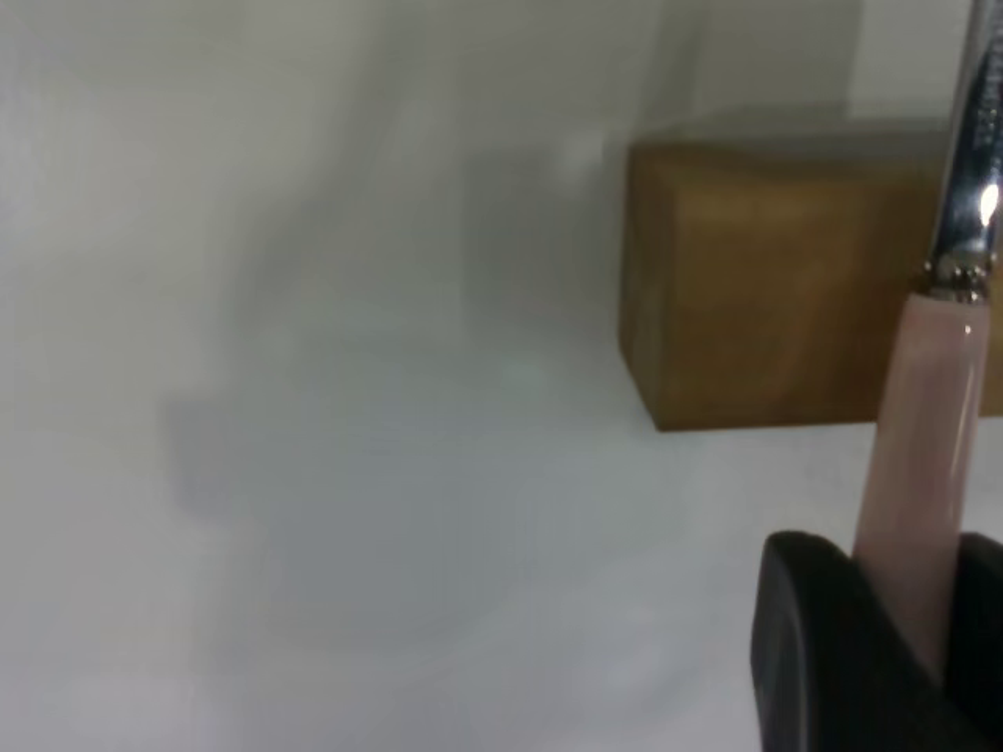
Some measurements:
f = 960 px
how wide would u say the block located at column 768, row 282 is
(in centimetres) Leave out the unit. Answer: 4.1
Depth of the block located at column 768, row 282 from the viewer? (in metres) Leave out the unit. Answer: 0.112
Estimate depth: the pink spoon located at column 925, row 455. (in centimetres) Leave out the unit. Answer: 10.9
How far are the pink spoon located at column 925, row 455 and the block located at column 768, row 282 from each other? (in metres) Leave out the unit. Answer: 0.026
